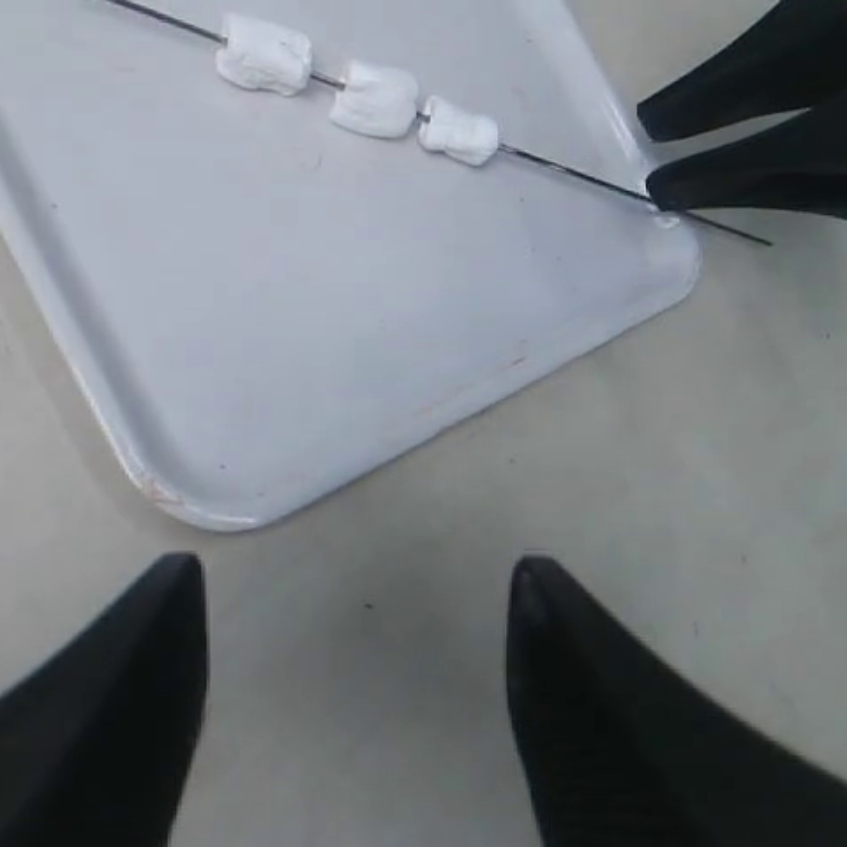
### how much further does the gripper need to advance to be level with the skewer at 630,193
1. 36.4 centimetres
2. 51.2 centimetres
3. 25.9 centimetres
3

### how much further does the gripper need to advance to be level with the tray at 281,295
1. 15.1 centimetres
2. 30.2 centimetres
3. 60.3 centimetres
1

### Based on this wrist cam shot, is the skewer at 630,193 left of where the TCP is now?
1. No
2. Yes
1

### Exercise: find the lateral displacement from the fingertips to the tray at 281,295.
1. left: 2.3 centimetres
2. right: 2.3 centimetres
1

